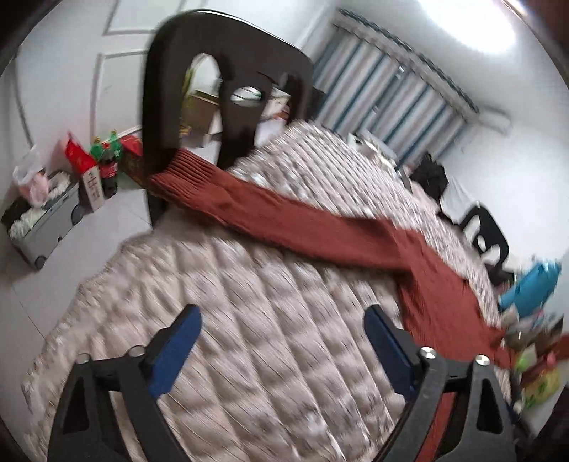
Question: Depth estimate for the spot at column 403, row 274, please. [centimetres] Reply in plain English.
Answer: The camera is separated from the spot at column 403, row 274 by 24 cm.

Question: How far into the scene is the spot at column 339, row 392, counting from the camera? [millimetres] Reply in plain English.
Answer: From the viewpoint of this photo, the spot at column 339, row 392 is 128 mm away.

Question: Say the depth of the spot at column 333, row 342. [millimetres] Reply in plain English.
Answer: In camera coordinates, the spot at column 333, row 342 has a depth of 153 mm.

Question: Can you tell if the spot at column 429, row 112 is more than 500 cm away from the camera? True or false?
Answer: False.

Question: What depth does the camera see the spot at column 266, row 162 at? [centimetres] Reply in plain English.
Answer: Looking through the camera, the spot at column 266, row 162 is about 28 cm away.

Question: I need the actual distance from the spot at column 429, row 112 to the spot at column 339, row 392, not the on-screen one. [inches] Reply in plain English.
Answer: The estimated distance from the spot at column 339, row 392 to the spot at column 429, row 112 is 182 in.

